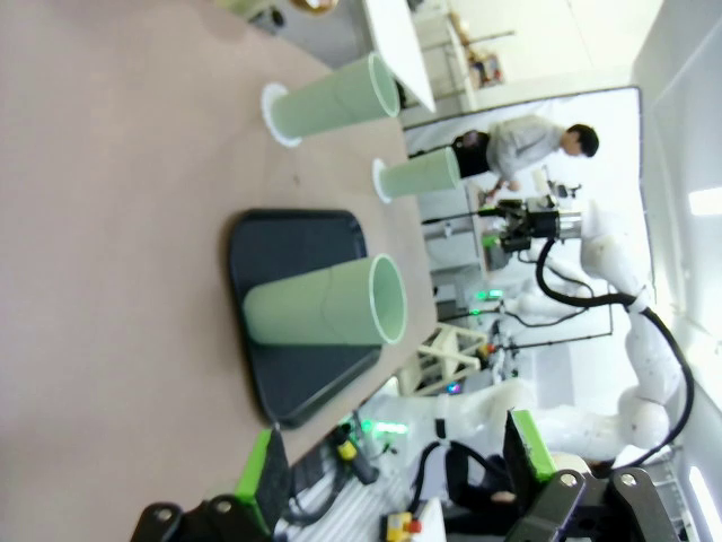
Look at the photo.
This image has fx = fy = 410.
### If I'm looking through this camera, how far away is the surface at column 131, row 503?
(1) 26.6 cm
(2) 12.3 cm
(1)

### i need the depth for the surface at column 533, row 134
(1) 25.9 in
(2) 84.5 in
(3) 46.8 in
(2)

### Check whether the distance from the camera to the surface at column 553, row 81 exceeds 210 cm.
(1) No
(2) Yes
(2)

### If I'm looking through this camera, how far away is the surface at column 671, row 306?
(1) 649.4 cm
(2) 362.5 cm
(2)

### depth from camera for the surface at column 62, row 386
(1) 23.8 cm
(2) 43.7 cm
(1)

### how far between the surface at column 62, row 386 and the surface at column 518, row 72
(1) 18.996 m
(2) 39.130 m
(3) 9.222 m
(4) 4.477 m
(4)

